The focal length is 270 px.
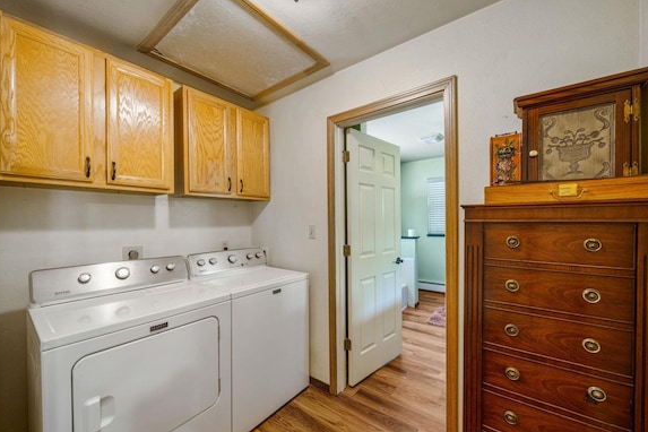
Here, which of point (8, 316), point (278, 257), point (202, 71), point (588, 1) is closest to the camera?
point (588, 1)

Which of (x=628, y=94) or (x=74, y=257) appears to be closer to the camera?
(x=628, y=94)

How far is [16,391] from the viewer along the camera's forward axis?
147cm

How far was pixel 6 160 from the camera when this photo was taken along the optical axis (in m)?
1.28

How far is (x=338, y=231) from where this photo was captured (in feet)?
6.84

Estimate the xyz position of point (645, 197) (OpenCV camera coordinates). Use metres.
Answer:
(1.04, -0.06, 0.84)

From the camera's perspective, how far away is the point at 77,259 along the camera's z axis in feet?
5.55

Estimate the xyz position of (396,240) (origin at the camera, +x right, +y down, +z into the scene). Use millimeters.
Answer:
(734, 251, 2676)

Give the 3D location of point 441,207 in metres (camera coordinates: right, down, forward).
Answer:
(2.14, -0.14, 4.82)

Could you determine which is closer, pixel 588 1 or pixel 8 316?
pixel 588 1

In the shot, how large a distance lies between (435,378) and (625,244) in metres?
1.86

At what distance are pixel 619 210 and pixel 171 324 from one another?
188 centimetres

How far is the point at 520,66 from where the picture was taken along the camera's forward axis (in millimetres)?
1355

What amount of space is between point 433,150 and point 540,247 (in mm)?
3785

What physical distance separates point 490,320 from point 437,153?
4020 millimetres

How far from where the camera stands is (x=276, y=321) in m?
1.84

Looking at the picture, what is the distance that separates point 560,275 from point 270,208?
2.09 metres

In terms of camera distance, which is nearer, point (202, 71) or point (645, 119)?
point (645, 119)

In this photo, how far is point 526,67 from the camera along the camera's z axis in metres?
1.34

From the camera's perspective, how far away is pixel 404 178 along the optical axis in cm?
529

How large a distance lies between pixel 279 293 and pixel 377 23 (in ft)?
5.94

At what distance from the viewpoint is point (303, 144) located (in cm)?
228

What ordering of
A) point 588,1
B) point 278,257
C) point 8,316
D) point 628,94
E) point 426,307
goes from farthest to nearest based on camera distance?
point 426,307 > point 278,257 > point 8,316 > point 588,1 > point 628,94
